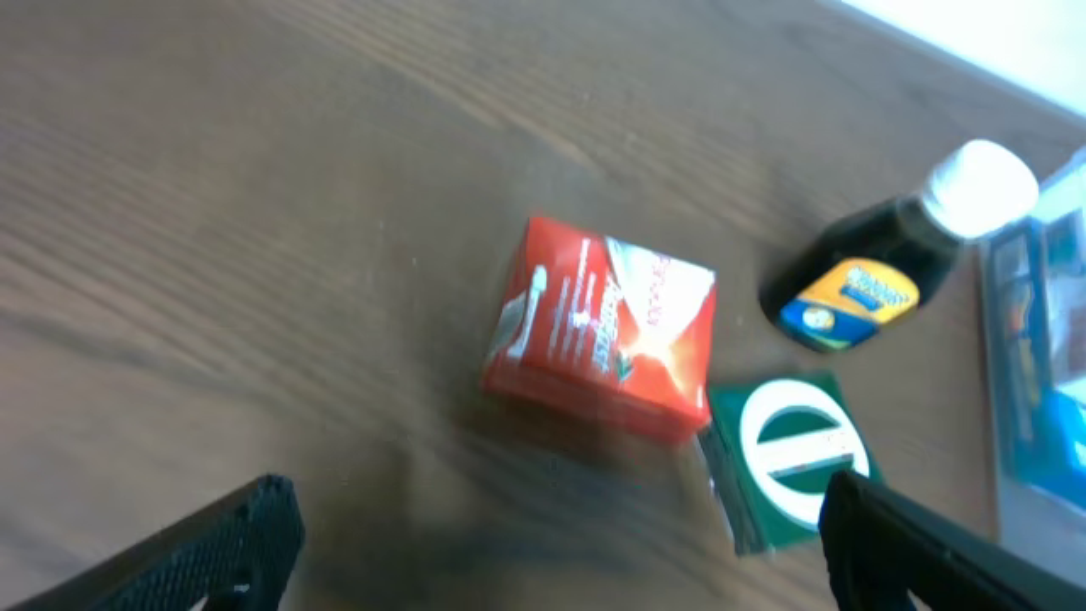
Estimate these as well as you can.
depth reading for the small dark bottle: 228 millimetres
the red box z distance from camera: 205 millimetres
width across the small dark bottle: 45 millimetres
